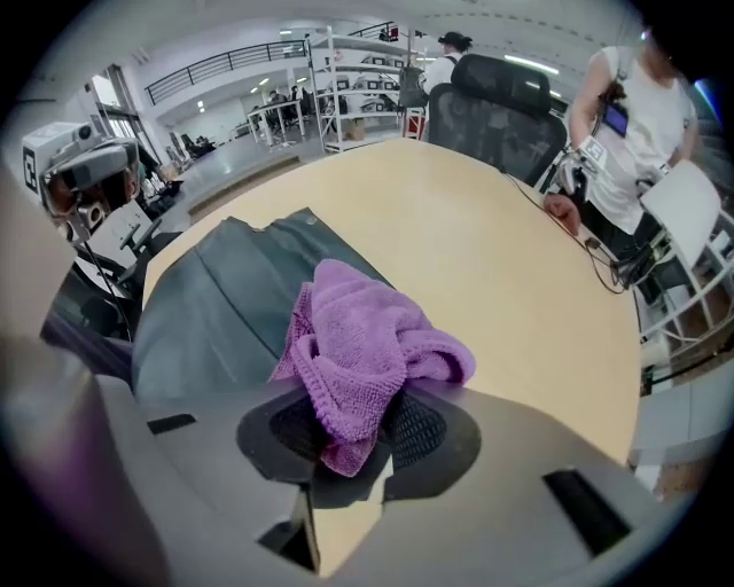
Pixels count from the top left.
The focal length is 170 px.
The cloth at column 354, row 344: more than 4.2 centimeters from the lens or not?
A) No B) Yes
B
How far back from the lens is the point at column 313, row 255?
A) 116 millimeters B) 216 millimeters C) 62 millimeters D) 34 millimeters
B
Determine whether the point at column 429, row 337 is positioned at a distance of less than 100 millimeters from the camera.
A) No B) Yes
B
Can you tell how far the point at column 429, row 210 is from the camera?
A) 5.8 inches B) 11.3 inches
B
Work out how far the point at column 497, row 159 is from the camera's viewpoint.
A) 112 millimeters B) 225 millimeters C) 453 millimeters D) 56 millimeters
C
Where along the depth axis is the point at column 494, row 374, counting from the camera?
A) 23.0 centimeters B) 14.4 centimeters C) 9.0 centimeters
B
